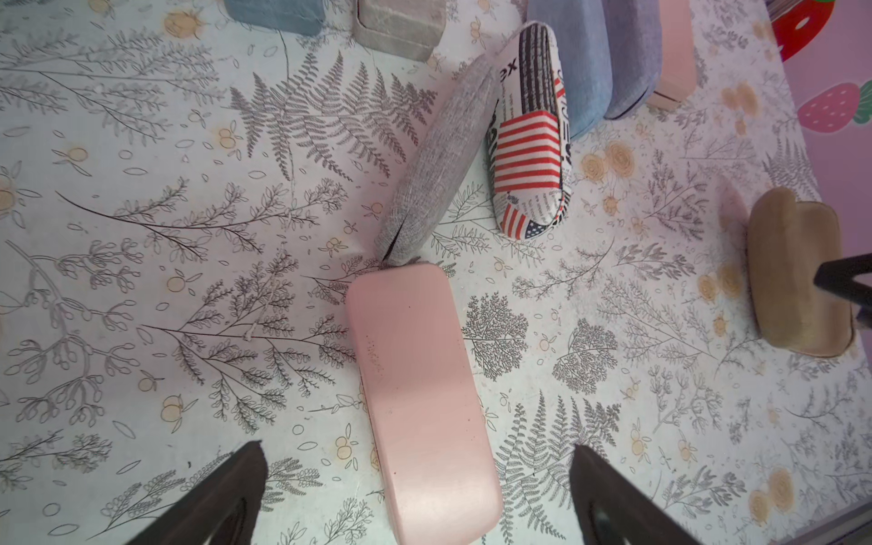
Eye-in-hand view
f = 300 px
sideways and vertical correction to aim the gripper at the lid @ 410,19?
Answer:
Centering the claw on the lid @ 410,19 means moving it 1.1 centimeters left and 14.9 centimeters up.
how far forward must the claw go to be level with the lid @ 410,19
Answer:
Ignoring sideways offset, the lid @ 410,19 is ahead of the fingertips along the gripper's pointing direction by 22.5 centimeters.
